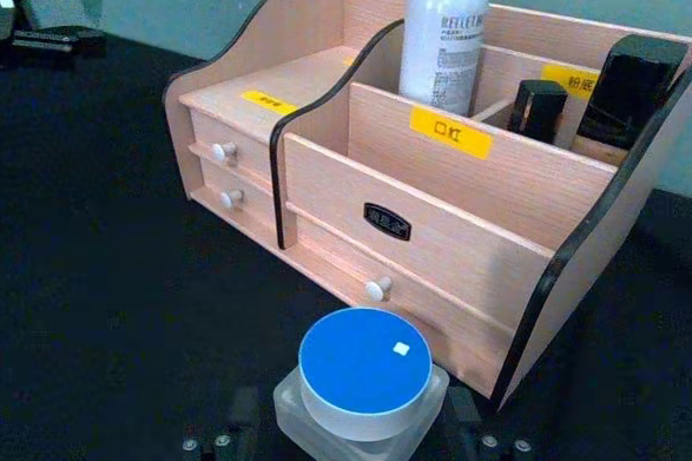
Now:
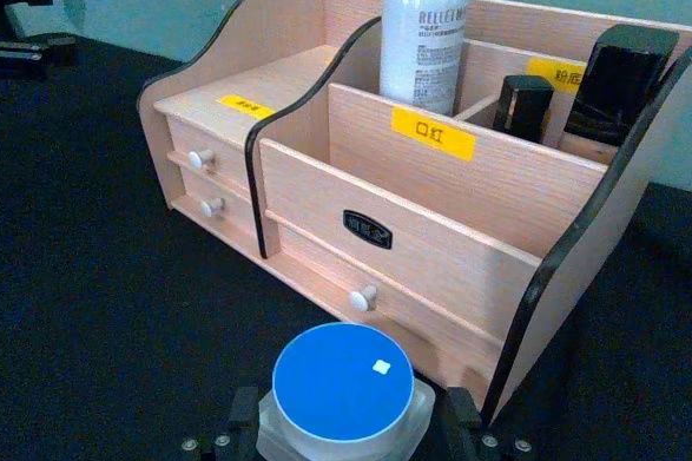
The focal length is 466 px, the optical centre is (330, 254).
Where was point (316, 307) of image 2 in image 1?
[332, 297]
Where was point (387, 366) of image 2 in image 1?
[406, 348]
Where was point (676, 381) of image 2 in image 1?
[675, 375]
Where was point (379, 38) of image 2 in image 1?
[400, 40]
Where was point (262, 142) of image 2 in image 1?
[286, 136]
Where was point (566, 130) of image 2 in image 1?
[578, 133]
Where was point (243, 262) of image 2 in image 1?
[260, 252]
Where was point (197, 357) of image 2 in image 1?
[217, 340]
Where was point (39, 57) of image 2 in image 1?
[69, 48]
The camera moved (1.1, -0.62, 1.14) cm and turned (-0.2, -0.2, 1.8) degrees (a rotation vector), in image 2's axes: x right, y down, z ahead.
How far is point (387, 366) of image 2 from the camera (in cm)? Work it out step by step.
Match in image 1: (406, 348)
Lens distortion: small
Without the rotation = (406, 348) rotated by (0.2, 0.2, -1.8) degrees = (411, 344)
Disparity in x = 411 − 387 = 24 px
Pixels from centre = 411 − 330 = 81 px
Depth = (focal length × move right − pixels from centre × move ahead) ÷ disparity = (466 × 1.1 − 81 × 1.14) ÷ 24 = (512.6 − 92.34) ÷ 24 = 420.26 ÷ 24 = 17.5 cm
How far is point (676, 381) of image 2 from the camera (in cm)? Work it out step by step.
Match in image 1: (675, 375)
Lens distortion: small
Without the rotation = (675, 375) rotated by (0.2, 0.2, -1.8) degrees = (681, 363)
Disparity in y = 363 − 381 = -18 px
Pixels from centre = 363 − 254 = 109 px
Depth = (focal length × move down − pixels from centre × move ahead) ÷ disparity = (466 × (-0.62) − 109 × 1.14) ÷ (-18) = (-288.92 − 124.26) ÷ (-18) = -413.18 ÷ (-18) = 23.0 cm
